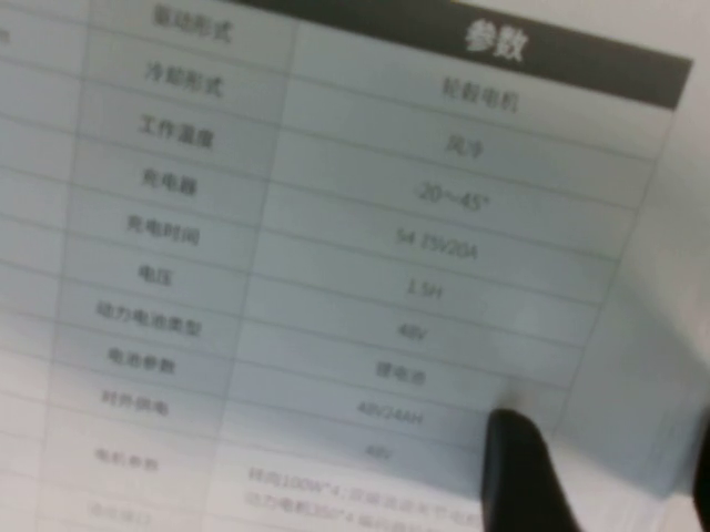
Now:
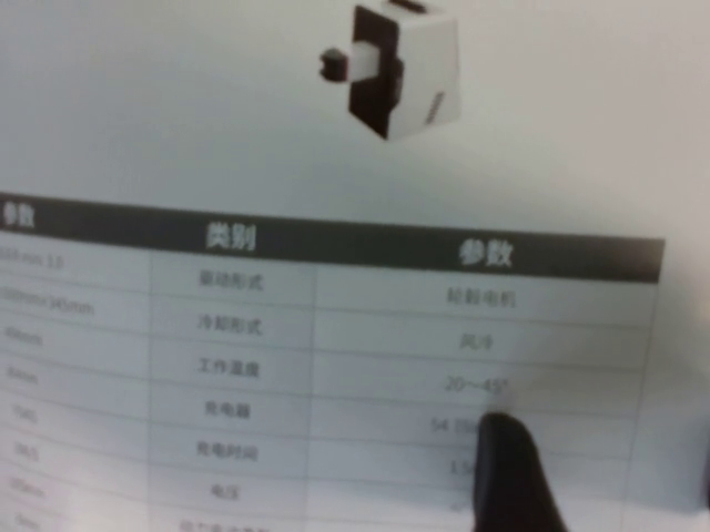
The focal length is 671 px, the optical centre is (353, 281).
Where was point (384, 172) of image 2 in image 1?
out of view
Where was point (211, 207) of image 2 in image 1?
out of view
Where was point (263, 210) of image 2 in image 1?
out of view
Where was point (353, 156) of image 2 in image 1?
out of view
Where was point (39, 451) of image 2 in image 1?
out of view
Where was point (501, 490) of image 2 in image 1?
on the gripper
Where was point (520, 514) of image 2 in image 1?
on the gripper
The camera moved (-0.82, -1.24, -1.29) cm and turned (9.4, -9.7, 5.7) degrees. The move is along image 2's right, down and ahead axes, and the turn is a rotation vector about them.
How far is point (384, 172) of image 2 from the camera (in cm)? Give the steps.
Match in image 1: out of view, so can't triangulate
Estimated depth ≈ 12.8 cm
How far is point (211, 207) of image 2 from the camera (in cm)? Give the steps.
Match in image 1: out of view, so can't triangulate
Estimated depth ≈ 13.6 cm
